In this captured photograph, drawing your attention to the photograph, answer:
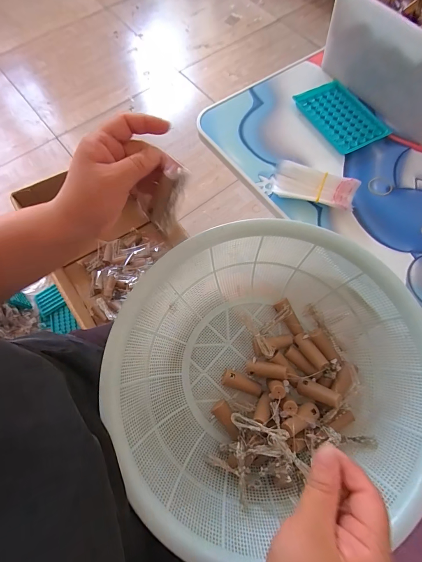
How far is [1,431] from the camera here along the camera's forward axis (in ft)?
0.542

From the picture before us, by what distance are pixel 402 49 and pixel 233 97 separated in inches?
9.15

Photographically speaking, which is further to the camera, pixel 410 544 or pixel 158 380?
pixel 410 544

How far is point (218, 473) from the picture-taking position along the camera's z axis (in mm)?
332

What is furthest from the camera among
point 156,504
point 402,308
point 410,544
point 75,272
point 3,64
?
point 3,64

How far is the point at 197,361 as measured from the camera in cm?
38.1

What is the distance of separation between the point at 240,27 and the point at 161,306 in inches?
64.48

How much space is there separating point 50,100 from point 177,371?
4.473ft

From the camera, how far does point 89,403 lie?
270mm

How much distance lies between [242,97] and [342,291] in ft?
1.110

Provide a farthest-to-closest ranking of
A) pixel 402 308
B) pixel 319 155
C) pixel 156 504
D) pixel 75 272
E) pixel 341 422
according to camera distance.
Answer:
1. pixel 75 272
2. pixel 319 155
3. pixel 341 422
4. pixel 402 308
5. pixel 156 504

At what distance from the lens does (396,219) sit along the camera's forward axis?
1.253 ft

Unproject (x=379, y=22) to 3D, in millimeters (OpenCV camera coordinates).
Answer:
(221, -339, 373)

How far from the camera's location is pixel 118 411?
0.902ft

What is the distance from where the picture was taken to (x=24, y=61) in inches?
48.76

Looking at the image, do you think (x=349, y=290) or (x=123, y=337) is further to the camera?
(x=349, y=290)

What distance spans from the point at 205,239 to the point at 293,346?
18.7 cm

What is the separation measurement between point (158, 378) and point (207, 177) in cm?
85.9

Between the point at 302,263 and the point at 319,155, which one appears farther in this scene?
the point at 319,155

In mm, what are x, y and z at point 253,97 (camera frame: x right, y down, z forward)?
(67, -291, 451)

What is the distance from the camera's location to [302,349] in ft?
1.204

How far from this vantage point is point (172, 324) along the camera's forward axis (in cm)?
36.9

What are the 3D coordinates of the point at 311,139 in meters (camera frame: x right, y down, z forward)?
(0.149, -0.212, 0.424)
